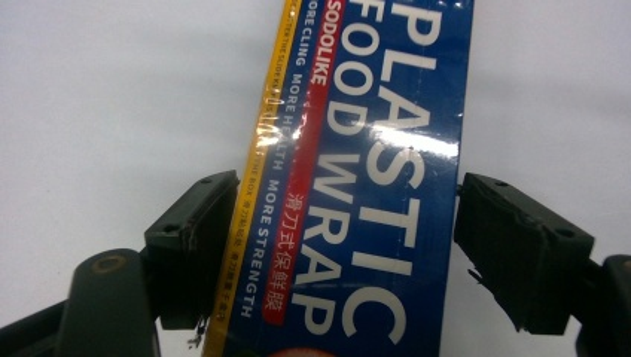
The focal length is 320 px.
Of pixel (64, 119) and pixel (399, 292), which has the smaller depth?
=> Pixel (399, 292).
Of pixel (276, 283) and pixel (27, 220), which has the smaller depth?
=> Pixel (276, 283).
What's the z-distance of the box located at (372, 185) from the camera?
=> Around 7.9cm.
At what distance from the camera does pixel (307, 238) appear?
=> Around 7.6cm.
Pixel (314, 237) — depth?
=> Around 7.6cm.
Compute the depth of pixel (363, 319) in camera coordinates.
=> Around 7.2cm.
